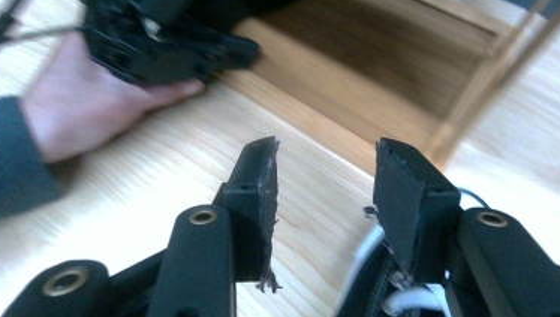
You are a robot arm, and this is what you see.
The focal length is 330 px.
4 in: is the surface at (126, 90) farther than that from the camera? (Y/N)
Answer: Y
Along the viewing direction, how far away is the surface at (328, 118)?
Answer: 11.1 in
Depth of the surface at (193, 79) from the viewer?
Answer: 10.3 in
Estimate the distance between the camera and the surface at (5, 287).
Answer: 9.5 in
